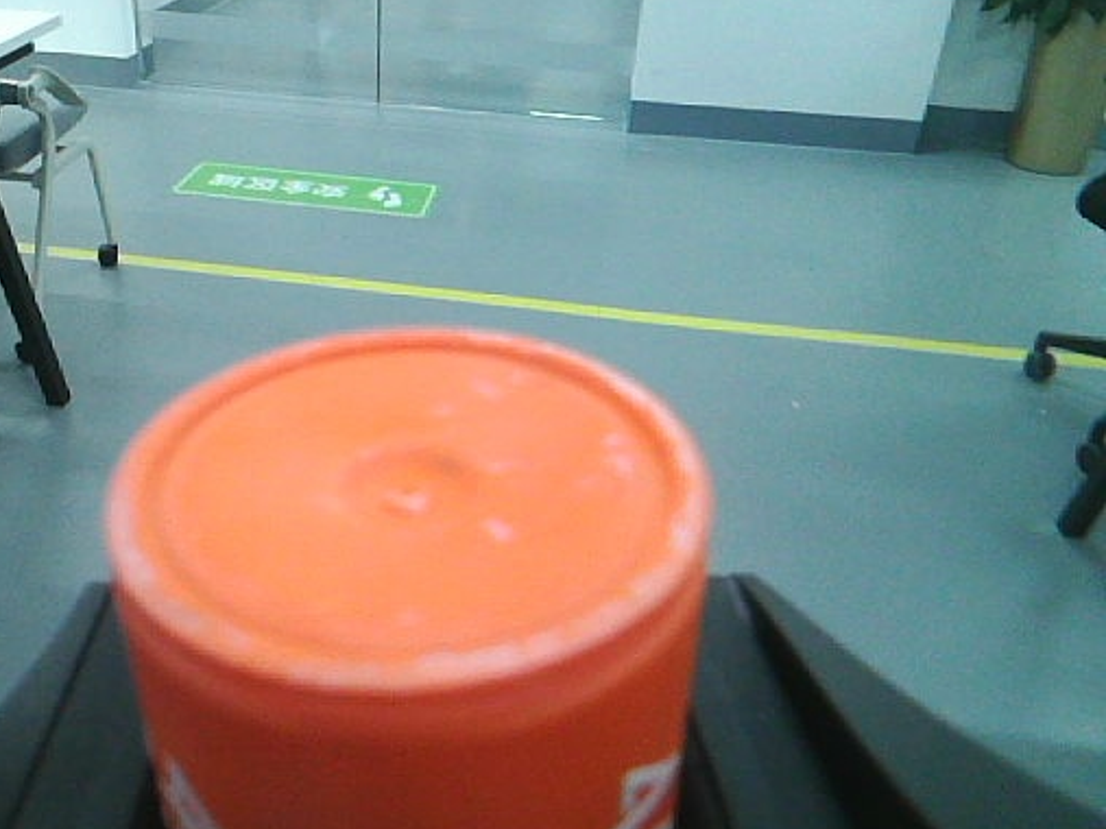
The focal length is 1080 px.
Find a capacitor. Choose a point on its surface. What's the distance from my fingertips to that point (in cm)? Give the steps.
Where the fingertips would meet: at (408, 625), depth ≈ 12.0 cm
Capacitor: at (409, 592), depth ≈ 7.2 cm
Forward = object depth - fingertip depth = 7.2 - 12.0 = -4.8 cm
Right of the fingertips ≈ 0.0 cm
Down from the fingertips ≈ -1.4 cm
Total distance = √(forward² + right² + down²) = √((-4.8)² + 0.0² + (-1.4)²) = 5.0 cm
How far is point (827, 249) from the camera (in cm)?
294.3
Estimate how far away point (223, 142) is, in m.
3.66
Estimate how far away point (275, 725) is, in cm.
6.7
